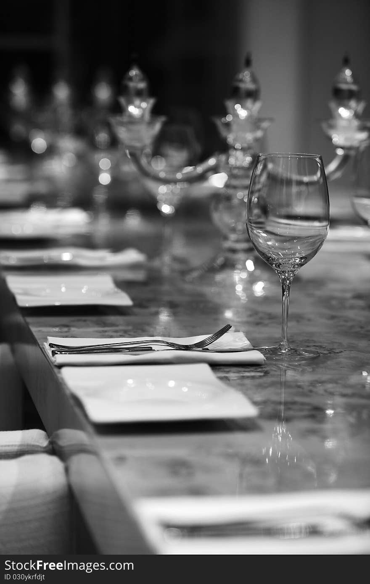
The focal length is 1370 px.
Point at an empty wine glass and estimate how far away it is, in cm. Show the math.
Position in the image: (288, 223)
Opposite edges: (286, 358), (288, 155)
Size in the image = √((288 - 286)² + (358 - 155)²) = 203 px
True size ≈ 22.2 cm
Distance = focal length × true size / size in the image = 1370 × 22.2 / 203 = 149.8 cm
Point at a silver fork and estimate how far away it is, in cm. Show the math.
Position in the image: (145, 343)
Opposite edges: (52, 348), (230, 327)
Size in the image = √((230 - 52)² + (348 - 327)²) = 179 px
True size ≈ 19.8 cm
Distance = focal length × true size / size in the image = 1370 × 19.8 / 179 = 151.5 cm
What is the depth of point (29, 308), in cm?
183.1
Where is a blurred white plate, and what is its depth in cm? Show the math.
Position in the image: (154, 393)
Opposite edges: (68, 386), (256, 409)
Size in the image = √((256 - 68)² + (409 - 386)²) = 189 px
True size ≈ 18.4 cm
Distance = focal length × true size / size in the image = 1370 × 18.4 / 189 = 133.4 cm
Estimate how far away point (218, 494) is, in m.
1.153
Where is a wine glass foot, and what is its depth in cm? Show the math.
Position in the image: (290, 354)
Opposite edges: (263, 353), (319, 356)
Size in the image = √((319 - 263)² + (356 - 353)²) = 56 px
True size ≈ 6.4 cm
Distance = focal length × true size / size in the image = 1370 × 6.4 / 56 = 156.6 cm
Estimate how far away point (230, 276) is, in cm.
217.4
